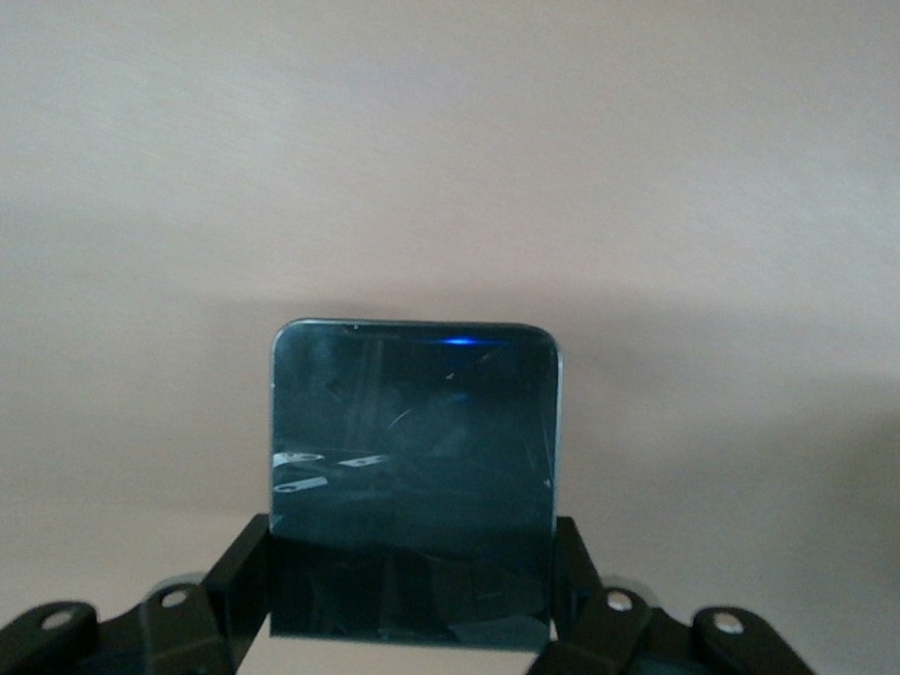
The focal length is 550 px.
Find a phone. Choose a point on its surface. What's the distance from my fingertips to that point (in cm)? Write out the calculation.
Where the fingertips would meet: pixel (417, 537), depth ~ 16.4 cm
Phone: pixel (416, 429), depth ~ 14.7 cm
Ahead = object depth - fingertip depth = 14.7 - 16.4 = -1.7 cm
Right of the fingertips ~ 0.1 cm
Down from the fingertips ~ -3.5 cm
Distance = sqrt(ahead**2 + right**2 + down**2) = sqrt((-1.7)**2 + 0.1**2 + (-3.5)**2) = 3.9 cm
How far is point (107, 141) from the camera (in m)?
0.190
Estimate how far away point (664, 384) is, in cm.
21.1
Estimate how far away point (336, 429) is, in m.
0.148
